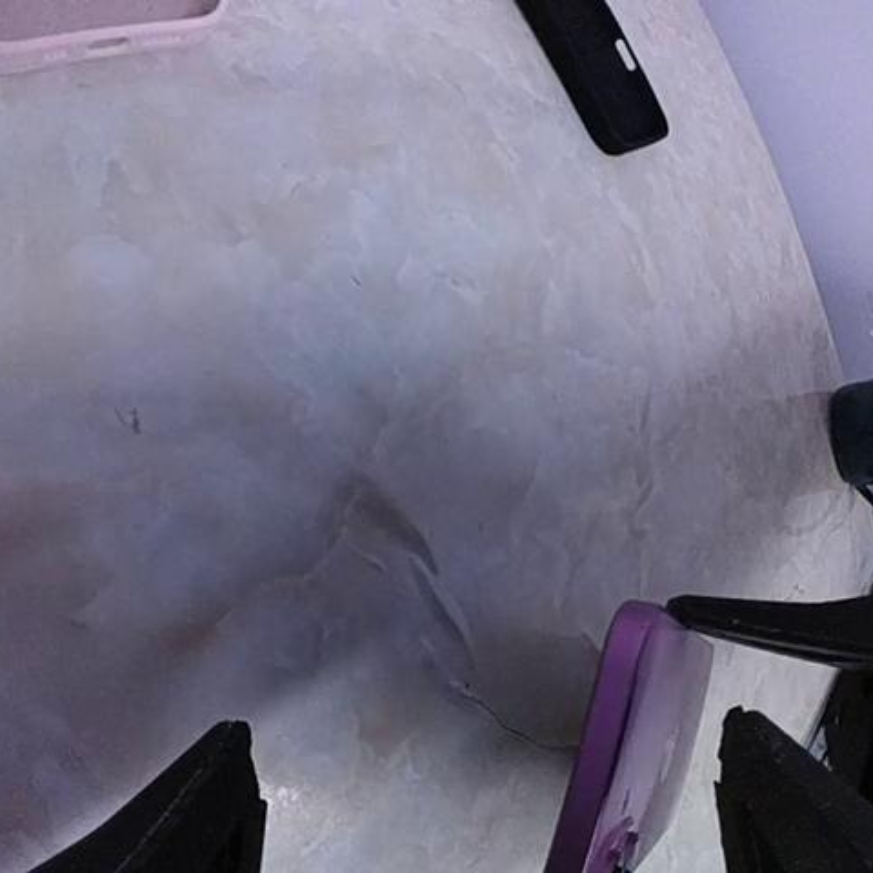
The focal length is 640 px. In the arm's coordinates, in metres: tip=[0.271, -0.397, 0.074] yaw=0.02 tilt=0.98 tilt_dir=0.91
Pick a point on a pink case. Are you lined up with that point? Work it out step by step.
Pink case: at (8, 37)
Spot straight below the gripper: (301, 704)
Offset right in the picture ≈ -0.101 m
Offset up in the picture ≈ 0.150 m
Picture right, in the arm's axes = (cos(yaw), sin(yaw)) = (cos(0.02), sin(0.02)) = (1.000, 0.020)
Picture up, in the arm's axes = (-sin(yaw), cos(yaw)) = (-0.020, 1.000)
Move = offset right · picture right + offset up · picture up = -0.101 · (1.000, 0.020) + 0.150 · (-0.020, 1.000) = (-0.104, 0.148) m
Target = tip + move = (0.271, -0.397) + (-0.104, 0.148) = (0.167, -0.249) m
Length of the move = √((-0.104)² + 0.148²) = 0.181 m
Lined up (within 0.02 m)? 0.181 ≥ 0.02, so no
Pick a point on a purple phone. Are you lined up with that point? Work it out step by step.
Purple phone: at (626, 786)
Spot straight below the gripper: (301, 704)
Offset right in the picture ≈ 0.033 m
Offset up in the picture ≈ -0.013 m
Picture right, in the arm's axes = (cos(yaw), sin(yaw)) = (cos(0.02), sin(0.02)) = (1.000, 0.020)
Picture up, in the arm's axes = (-sin(yaw), cos(yaw)) = (-0.020, 1.000)
Move = offset right · picture right + offset up · picture up = 0.033 · (1.000, 0.020) + (-0.013) · (-0.020, 1.000) = (0.033, -0.012) m
Target = tip + move = (0.271, -0.397) + (0.033, -0.012) = (0.304, -0.409) m
Length of the move = √(0.033² + (-0.012)²) = 0.035 m
Lined up (within 0.02 m)? 0.035 ≥ 0.02, so no
